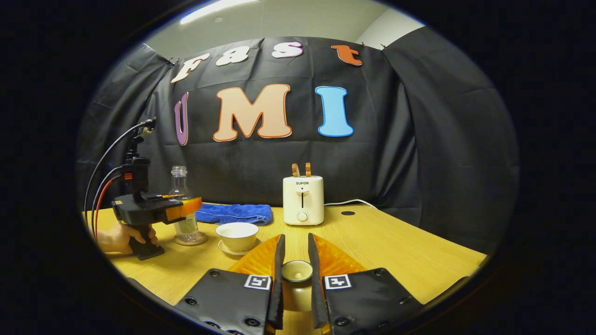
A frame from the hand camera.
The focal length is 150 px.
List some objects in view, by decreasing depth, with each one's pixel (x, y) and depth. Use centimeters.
- blue letter: [335, 124], 65.4 cm
- black curtain: [377, 164], 64.9 cm
- orange letter: [270, 103], 64.1 cm
- purple letter: [182, 136], 62.3 cm
- blue towel: [219, 214], 46.4 cm
- white toaster: [303, 196], 43.7 cm
- white bowl: [236, 236], 25.7 cm
- clear glass bottle: [186, 230], 24.7 cm

